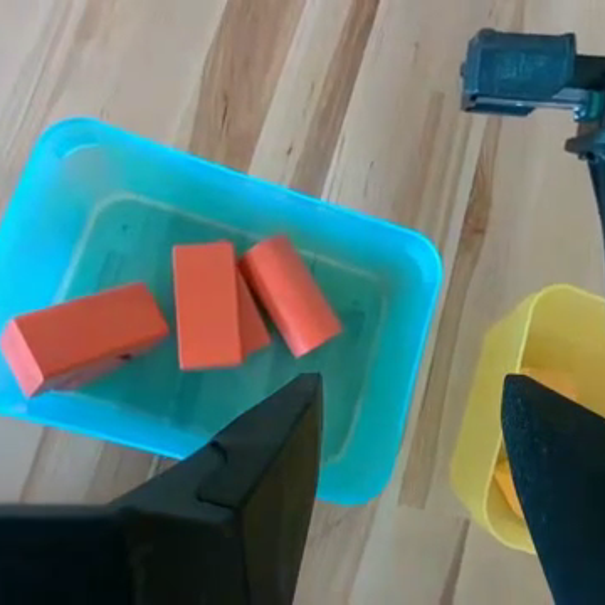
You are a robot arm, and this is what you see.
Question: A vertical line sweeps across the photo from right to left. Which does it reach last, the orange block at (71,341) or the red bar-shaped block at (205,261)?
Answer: the orange block

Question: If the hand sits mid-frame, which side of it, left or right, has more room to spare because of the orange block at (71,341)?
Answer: right

